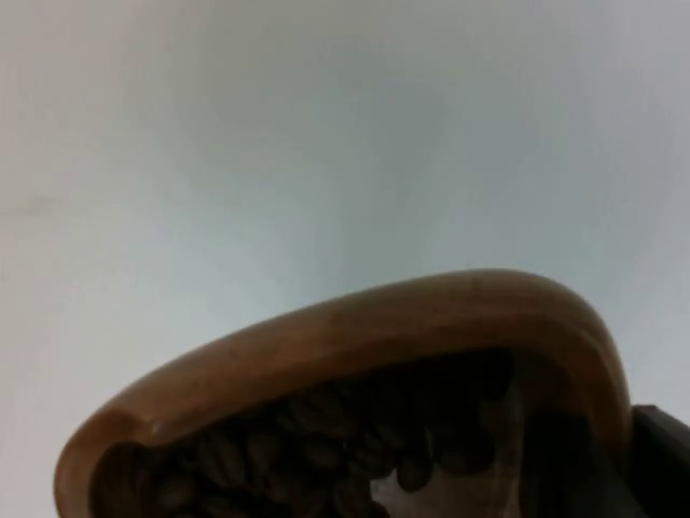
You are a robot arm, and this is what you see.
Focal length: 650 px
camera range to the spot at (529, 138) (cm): 28
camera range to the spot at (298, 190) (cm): 27
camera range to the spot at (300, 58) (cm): 26
